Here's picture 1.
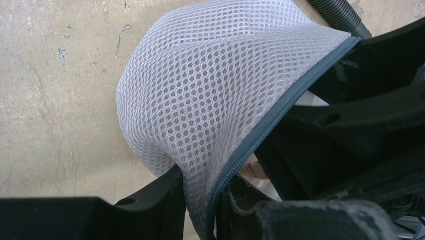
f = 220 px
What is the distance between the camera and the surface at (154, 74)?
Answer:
Approximately 13.0 cm.
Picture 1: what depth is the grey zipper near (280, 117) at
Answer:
Approximately 9.7 cm.
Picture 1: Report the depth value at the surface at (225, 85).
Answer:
Approximately 11.5 cm.
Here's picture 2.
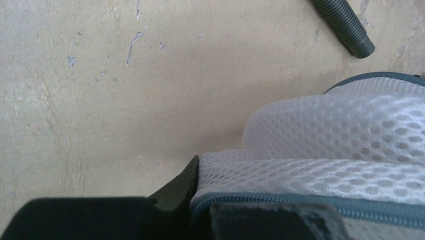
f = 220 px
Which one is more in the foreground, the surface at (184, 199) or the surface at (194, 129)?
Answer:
The surface at (184, 199).
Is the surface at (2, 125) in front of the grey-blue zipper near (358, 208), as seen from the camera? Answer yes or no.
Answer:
No.
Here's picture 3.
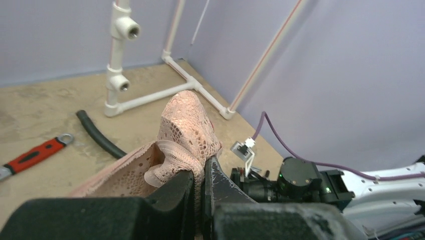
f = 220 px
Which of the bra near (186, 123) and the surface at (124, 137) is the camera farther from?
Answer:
The surface at (124, 137).
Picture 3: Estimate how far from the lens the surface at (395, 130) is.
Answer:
Approximately 60.4 cm.
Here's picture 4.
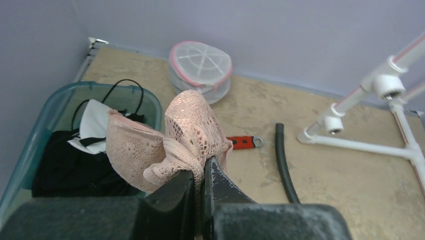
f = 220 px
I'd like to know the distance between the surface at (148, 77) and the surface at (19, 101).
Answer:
Approximately 29.9 cm.
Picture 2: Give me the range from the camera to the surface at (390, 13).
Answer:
Approximately 31.1 cm.
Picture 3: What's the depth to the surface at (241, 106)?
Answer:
Approximately 92.9 cm.
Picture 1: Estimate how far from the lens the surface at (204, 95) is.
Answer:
Approximately 11.5 cm.
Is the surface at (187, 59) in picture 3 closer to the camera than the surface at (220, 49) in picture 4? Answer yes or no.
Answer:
No.
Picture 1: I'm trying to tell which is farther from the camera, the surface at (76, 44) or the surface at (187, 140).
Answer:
The surface at (76, 44).
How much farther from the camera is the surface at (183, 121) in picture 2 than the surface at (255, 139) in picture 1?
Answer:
11.4 cm.
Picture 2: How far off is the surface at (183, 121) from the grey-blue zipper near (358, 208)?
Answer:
Approximately 16.0 cm.
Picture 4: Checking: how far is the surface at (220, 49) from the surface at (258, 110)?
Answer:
Approximately 21.8 cm.
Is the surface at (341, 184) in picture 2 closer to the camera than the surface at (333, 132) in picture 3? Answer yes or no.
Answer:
Yes.
